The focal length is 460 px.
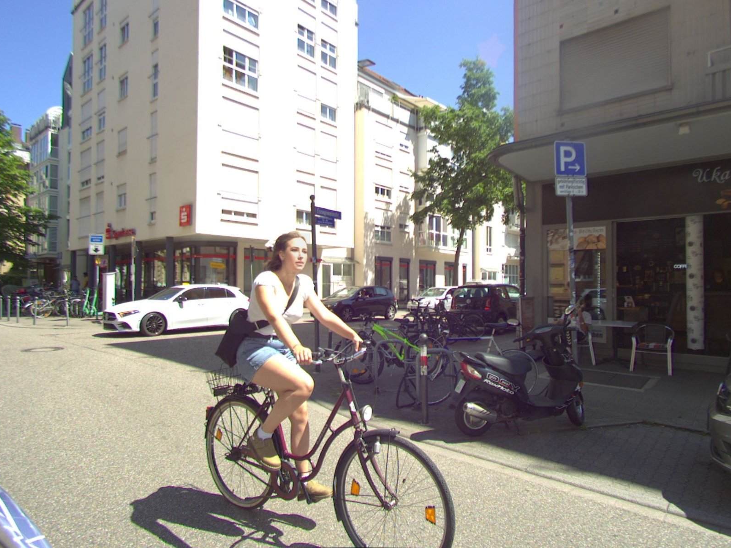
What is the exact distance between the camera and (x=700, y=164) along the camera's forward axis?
753 cm

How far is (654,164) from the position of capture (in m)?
5.01

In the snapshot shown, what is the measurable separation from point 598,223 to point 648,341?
7.24 feet

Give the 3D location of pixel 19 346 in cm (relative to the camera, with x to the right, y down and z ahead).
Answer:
(-797, 162, 1041)

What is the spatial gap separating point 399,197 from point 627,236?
75.2 feet

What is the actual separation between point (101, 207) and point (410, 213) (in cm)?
1885

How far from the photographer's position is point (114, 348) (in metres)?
10.1

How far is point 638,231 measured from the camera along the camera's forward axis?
804 centimetres

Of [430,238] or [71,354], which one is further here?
[430,238]

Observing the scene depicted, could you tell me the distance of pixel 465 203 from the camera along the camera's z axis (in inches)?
1081

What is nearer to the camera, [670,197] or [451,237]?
[670,197]

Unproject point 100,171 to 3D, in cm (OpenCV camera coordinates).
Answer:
(-1462, -553, 2498)

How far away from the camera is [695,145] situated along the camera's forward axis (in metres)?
7.05

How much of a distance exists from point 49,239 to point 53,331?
32727 mm

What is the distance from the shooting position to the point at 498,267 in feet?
133

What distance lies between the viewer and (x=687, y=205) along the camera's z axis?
297 inches

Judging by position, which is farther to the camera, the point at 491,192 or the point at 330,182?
the point at 491,192

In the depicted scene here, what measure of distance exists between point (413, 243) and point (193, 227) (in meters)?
17.1

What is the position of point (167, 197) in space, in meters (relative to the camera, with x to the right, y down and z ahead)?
(-8.50, -3.19, 19.48)

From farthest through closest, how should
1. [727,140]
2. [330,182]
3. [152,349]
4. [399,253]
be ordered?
[399,253], [330,182], [152,349], [727,140]

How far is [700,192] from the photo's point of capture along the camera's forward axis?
7481 millimetres

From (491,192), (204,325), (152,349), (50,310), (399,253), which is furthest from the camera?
(399,253)

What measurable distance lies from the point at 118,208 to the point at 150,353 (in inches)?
657
